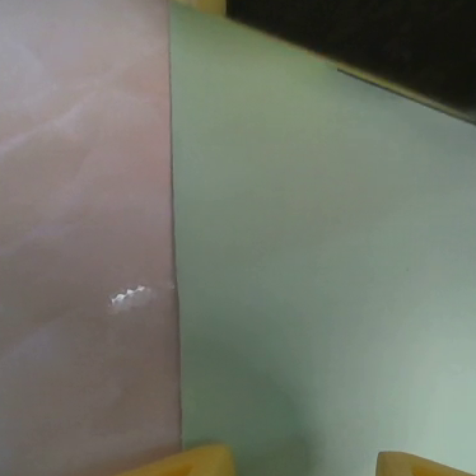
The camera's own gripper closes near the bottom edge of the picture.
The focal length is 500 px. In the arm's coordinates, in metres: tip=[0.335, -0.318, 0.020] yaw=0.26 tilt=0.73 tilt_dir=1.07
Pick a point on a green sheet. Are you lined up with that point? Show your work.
Green sheet: pixel (371, 302)
Going straight down, the gripper lands at: (280, 462)
Gap right in the image ≈ 0.022 m
Gap up in the image ≈ 0.033 m
Image right, in the arm's axes = (cos(yaw), sin(yaw)) = (cos(0.26), sin(0.26)) = (0.966, 0.257)
Image up, in the arm's axes = (-sin(yaw), cos(yaw)) = (-0.257, 0.966)
Move = gap right × image right + gap up × image up = 0.022 × (0.966, 0.257) + 0.033 × (-0.257, 0.966) = (0.013, 0.038) m
Target = tip + move = (0.335, -0.318) + (0.013, 0.038) = (0.348, -0.280) m
Distance to move = √(0.013² + 0.038²) = 0.040 m
Lined up (within 0.02 m)? 0.040 ≥ 0.02, so no
